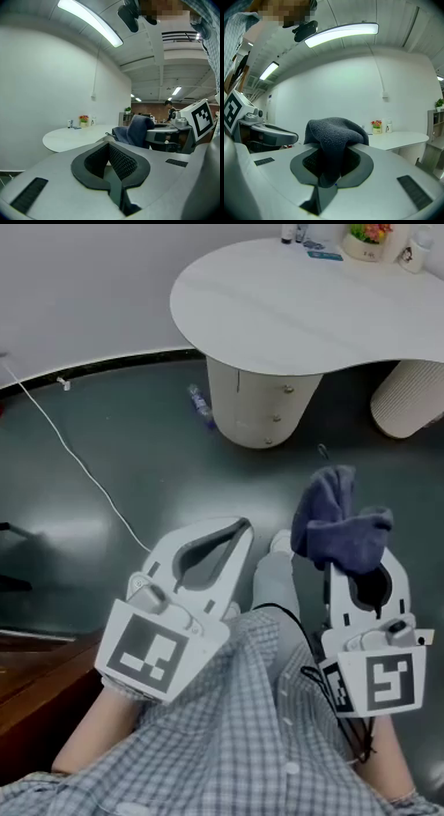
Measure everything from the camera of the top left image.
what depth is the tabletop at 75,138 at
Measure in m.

0.580 meters.

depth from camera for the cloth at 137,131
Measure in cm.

13.3 centimeters.

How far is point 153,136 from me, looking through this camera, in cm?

12.4 centimeters.

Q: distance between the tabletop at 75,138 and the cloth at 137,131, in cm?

65.4 centimeters.

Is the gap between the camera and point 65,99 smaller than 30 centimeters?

No.

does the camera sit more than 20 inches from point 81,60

Yes.

